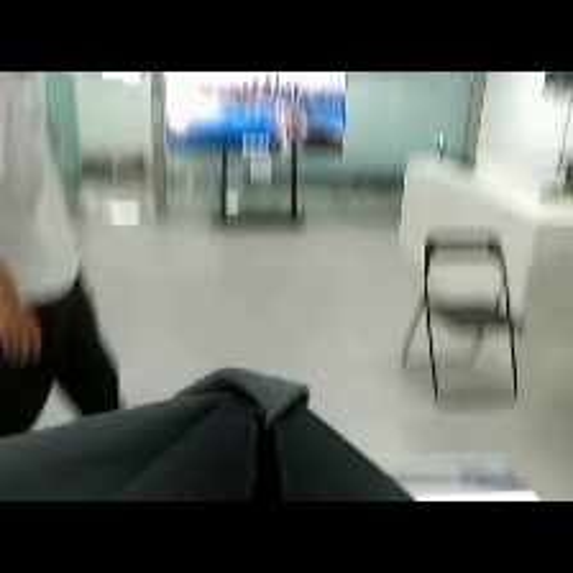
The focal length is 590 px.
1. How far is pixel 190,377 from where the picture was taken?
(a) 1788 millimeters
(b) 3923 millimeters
a
